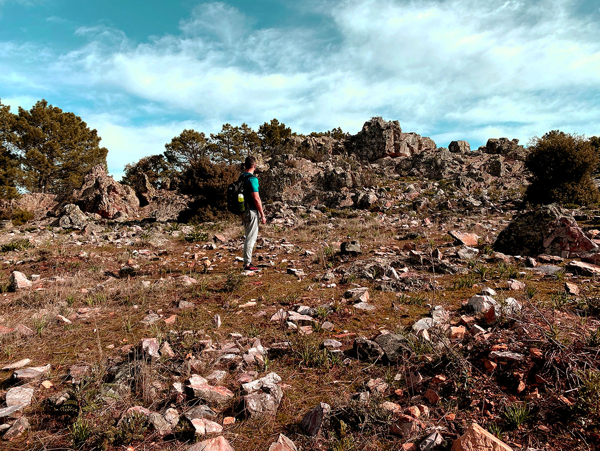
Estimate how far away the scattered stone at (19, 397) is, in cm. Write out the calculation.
Edges: (5, 397), (32, 397)
Real size ≈ 21.5 cm
Size in the image = 32 - 5 = 27 px
Focal length ≈ 310 px
Distance from the camera = focal length * real size / size in the image = 310 * 21.5 / 27 = 246.9 cm
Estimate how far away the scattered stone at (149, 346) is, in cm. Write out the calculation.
Edges: (153, 337), (153, 357)
Real size ≈ 19.4 cm
Size in the image = 357 - 337 = 20 px
Distance from the camera = focal length * real size / size in the image = 310 * 19.4 / 20 = 300.7 cm
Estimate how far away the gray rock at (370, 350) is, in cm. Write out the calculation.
Edges: (353, 344), (383, 354)
Real size ≈ 31.1 cm
Size in the image = sqrt((383 - 353)^2 + (354 - 344)^2) = 32 px
Distance from the camera = focal length * real size / size in the image = 310 * 31.1 / 32 = 301.3 cm
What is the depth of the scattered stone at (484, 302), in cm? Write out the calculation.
Edges: (467, 304), (498, 304)
Real size ≈ 35.3 cm
Size in the image = 498 - 467 = 31 px
Distance from the camera = focal length * real size / size in the image = 310 * 35.3 / 31 = 353.0 cm
